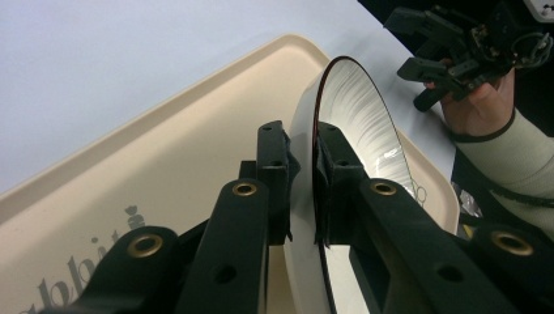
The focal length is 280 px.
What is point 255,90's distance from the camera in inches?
9.95

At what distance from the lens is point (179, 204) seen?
177 mm

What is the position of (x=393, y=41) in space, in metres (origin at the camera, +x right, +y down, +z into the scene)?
(0.188, -0.183, 0.448)

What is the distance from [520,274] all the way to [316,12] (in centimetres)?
38.7

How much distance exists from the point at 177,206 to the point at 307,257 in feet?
0.377

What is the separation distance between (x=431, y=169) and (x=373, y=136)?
17.4cm

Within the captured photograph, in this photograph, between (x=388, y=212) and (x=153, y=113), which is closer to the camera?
(x=388, y=212)

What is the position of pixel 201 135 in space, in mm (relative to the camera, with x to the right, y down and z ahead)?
(-54, -15, 207)

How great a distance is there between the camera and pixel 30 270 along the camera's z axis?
13.0 centimetres

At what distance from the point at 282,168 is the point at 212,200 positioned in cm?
11.7

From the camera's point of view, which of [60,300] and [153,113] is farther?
[153,113]

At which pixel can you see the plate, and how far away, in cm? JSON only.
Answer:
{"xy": [356, 123], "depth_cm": 18.2}

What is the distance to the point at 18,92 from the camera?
163 millimetres

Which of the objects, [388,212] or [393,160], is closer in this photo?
[388,212]

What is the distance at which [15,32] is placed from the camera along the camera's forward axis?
6.97 inches

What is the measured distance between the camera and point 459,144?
1.251 ft

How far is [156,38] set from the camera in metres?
0.228

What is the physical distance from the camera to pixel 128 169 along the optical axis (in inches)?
6.73
